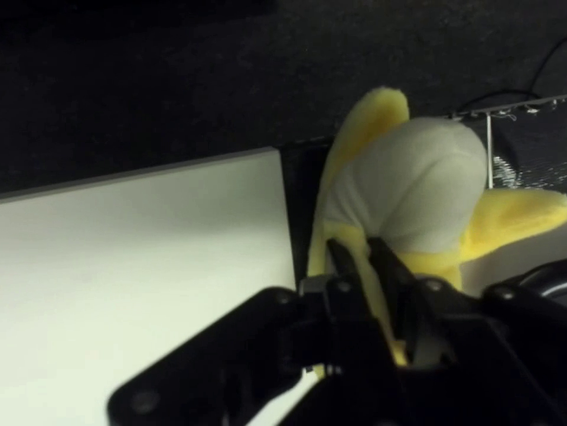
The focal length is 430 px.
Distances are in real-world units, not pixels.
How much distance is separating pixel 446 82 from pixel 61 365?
3.363ft

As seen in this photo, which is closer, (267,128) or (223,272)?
(223,272)

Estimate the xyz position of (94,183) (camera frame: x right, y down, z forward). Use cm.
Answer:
(-7.8, -1.2, 17.6)

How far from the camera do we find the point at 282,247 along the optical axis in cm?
19.8

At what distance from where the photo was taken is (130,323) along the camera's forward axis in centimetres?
19.0

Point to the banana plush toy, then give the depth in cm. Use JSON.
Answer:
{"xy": [419, 183], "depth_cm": 15.9}

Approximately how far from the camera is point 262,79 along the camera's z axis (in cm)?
94.0

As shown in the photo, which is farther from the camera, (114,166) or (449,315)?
(114,166)

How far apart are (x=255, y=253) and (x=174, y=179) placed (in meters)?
0.049

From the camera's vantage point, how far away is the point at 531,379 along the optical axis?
8.3 cm

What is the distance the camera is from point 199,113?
0.938 meters

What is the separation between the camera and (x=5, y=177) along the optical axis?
0.907 meters

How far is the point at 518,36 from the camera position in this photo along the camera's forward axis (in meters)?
1.032

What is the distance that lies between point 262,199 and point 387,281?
72 millimetres

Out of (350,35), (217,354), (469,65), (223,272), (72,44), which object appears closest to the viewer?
(217,354)

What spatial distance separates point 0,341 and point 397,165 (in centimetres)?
17.7

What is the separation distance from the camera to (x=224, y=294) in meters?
0.197

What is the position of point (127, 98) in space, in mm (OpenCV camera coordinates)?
(-328, -241, 908)
